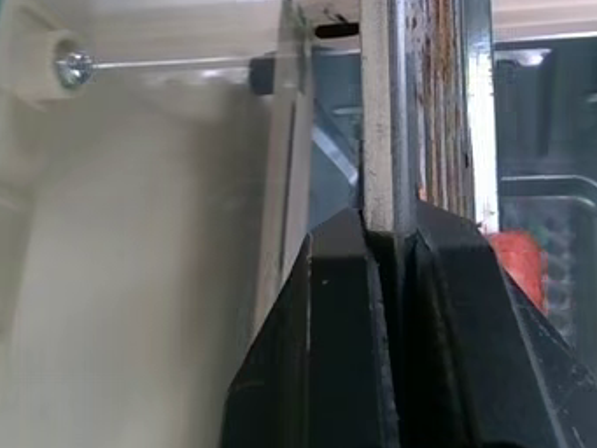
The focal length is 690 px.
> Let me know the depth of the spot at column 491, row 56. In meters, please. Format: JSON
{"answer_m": 0.185}
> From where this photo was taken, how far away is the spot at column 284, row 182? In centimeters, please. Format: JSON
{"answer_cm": 25.3}
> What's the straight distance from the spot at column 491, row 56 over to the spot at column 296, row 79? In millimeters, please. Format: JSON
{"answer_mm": 93}
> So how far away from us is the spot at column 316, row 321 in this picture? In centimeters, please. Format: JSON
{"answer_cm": 6.6}
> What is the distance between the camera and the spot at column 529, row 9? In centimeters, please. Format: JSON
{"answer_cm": 24.7}
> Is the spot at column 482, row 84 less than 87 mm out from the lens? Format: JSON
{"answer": false}
